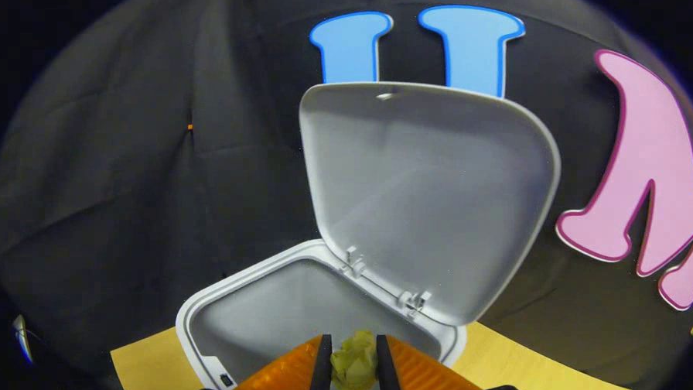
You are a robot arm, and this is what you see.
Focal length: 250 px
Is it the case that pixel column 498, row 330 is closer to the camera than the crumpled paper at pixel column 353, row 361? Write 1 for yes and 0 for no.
0
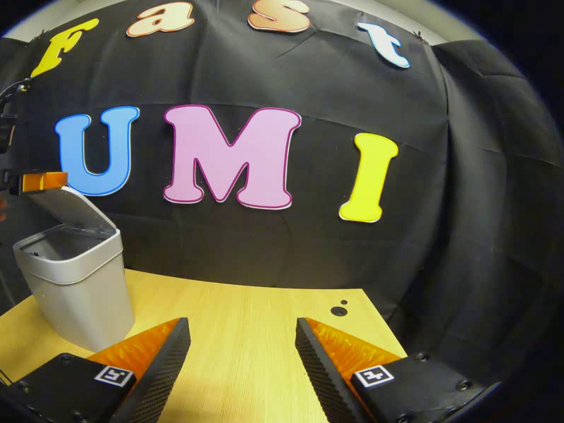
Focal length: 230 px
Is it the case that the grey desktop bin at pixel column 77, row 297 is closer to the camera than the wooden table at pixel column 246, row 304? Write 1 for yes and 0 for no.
1
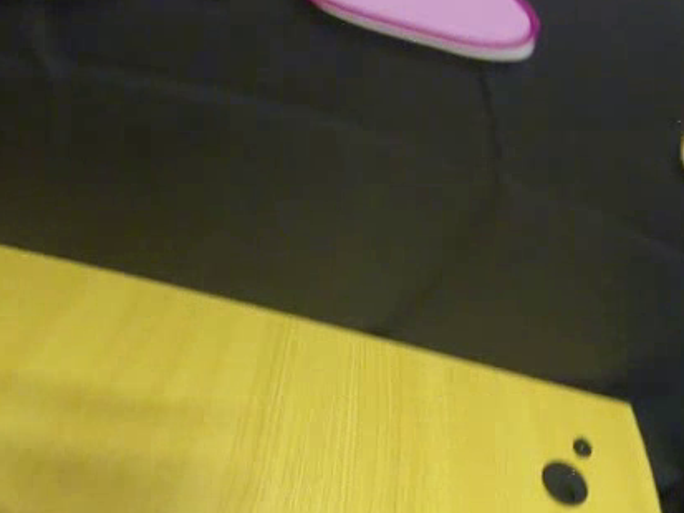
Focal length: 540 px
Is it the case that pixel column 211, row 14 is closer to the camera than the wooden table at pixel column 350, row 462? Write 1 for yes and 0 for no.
1
